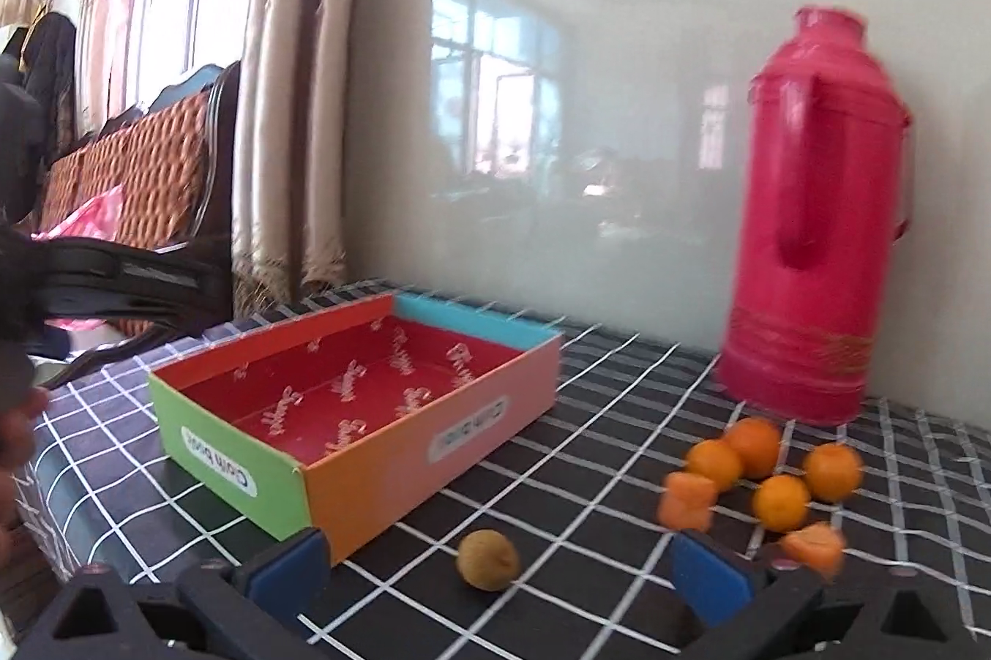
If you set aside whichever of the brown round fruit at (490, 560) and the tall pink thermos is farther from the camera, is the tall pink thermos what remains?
no
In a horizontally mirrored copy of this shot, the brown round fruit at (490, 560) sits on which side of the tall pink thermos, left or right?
right
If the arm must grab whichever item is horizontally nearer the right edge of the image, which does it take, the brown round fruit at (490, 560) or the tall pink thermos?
the tall pink thermos
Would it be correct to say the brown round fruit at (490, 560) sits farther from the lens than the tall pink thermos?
no
